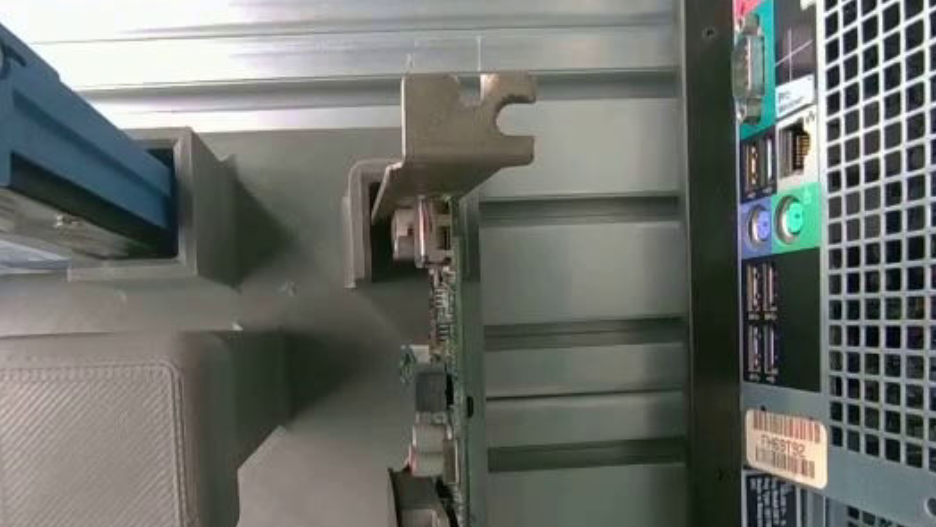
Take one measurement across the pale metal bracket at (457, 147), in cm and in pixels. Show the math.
Real size ≈ 1.9 cm
Edges: (402, 147), (533, 147)
Size in pixels = 533 - 402 = 131 px
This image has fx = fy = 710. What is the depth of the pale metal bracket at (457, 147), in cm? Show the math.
Distance = focal length · real size / size in pixels = 710 · 1.9 / 131 = 10.3 cm
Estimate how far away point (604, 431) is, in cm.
23.1
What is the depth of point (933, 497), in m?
0.142
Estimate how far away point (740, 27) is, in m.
0.200
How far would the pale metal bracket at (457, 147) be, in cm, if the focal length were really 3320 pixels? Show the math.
Distance = focal length · real size / size in pixels = 3320 · 1.9 / 131 = 48.2 cm
